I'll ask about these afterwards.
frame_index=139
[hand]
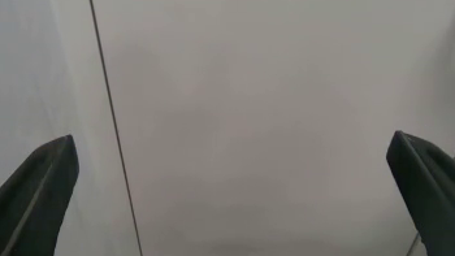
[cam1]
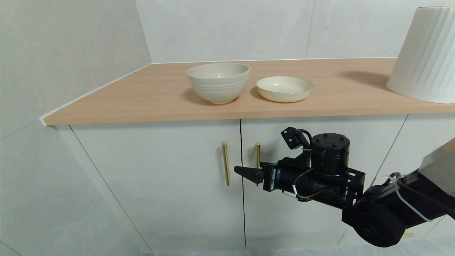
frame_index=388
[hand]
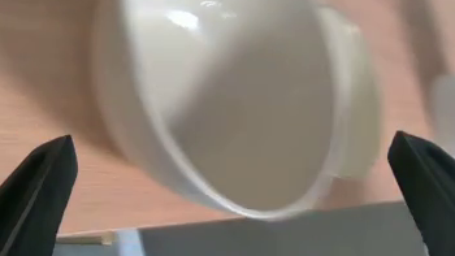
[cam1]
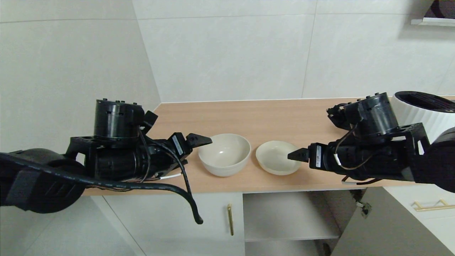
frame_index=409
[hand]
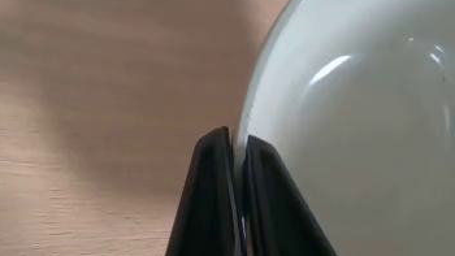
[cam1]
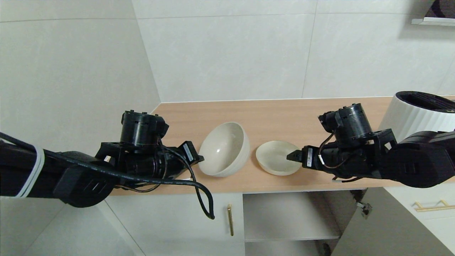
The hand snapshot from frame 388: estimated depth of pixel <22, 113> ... 7 inches
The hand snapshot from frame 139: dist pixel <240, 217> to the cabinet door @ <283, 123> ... 6 inches
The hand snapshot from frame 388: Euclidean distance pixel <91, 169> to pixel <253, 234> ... 24 inches
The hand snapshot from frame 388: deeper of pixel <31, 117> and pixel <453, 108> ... pixel <453, 108>
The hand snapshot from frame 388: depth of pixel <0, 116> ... 6 inches
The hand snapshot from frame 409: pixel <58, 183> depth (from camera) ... 5 inches
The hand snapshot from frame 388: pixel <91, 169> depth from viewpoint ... 7 inches
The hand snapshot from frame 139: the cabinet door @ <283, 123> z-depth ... 19 inches
